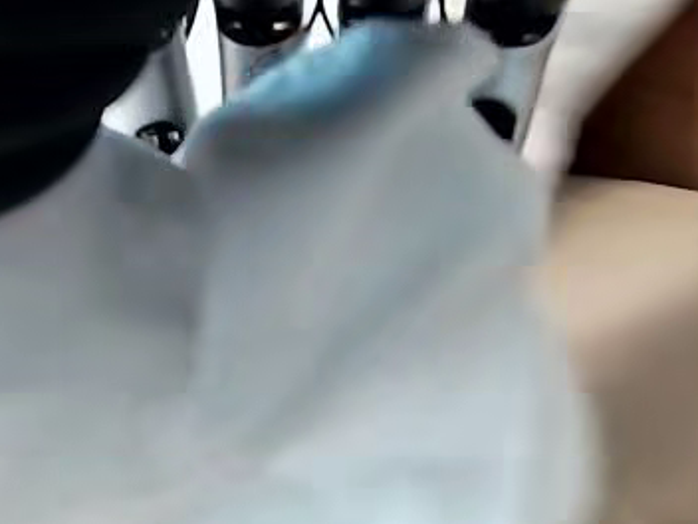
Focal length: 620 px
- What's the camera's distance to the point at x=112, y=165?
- ~79 millimetres
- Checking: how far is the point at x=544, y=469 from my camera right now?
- ~102 millimetres
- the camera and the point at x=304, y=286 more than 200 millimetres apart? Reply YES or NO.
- NO
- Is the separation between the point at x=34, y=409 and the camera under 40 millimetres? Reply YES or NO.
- NO
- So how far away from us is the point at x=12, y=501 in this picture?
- ~79 millimetres
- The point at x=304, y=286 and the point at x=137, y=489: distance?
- ~37 millimetres
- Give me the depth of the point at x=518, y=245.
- ~100 millimetres
